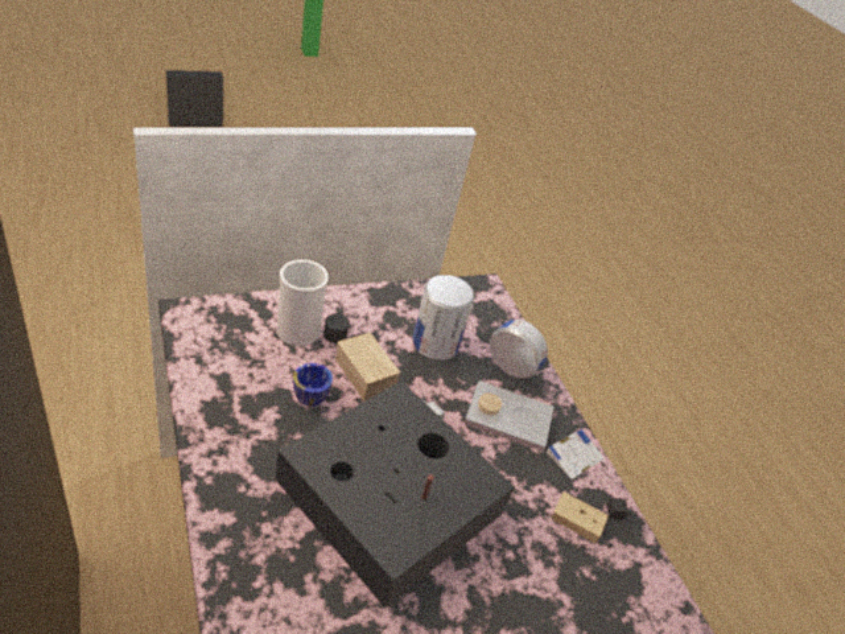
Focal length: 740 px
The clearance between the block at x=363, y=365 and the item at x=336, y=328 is 0.027 meters.
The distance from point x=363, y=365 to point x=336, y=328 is 0.087 meters.
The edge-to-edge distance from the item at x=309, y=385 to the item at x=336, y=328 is 0.081 meters.
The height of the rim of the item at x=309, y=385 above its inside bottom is 0.035 meters.
